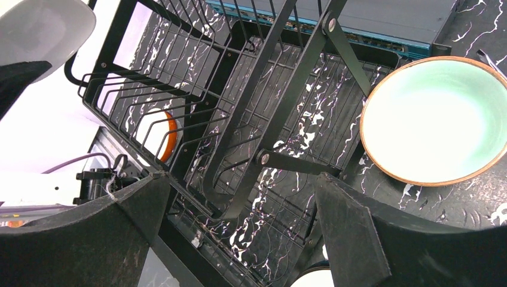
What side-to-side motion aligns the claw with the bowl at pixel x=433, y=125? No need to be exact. 7 inches right.
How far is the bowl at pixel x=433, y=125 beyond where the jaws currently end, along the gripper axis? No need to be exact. ~3 inches.
